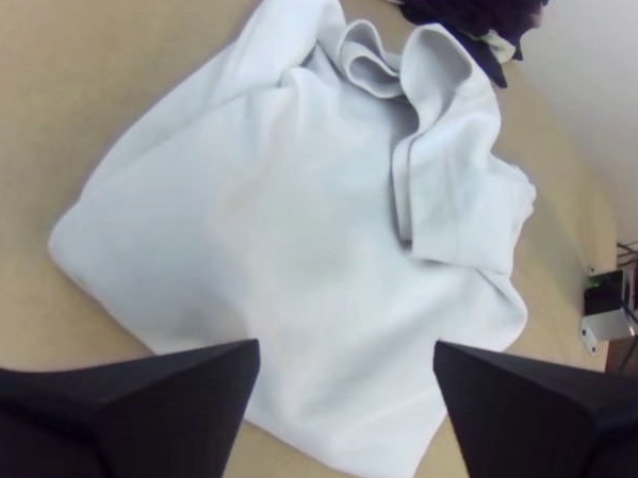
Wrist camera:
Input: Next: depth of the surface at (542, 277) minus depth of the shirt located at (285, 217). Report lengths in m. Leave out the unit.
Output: 0.145
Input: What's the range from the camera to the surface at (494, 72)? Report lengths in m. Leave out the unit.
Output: 0.384
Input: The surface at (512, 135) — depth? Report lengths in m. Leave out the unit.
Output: 0.364
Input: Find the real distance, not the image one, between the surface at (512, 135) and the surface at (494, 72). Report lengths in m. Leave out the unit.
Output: 0.091
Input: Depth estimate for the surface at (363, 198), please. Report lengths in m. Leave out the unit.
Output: 0.197
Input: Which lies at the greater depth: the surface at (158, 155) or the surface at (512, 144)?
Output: surface at (512, 144)
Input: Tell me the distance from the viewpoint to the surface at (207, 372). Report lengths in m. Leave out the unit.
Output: 0.077
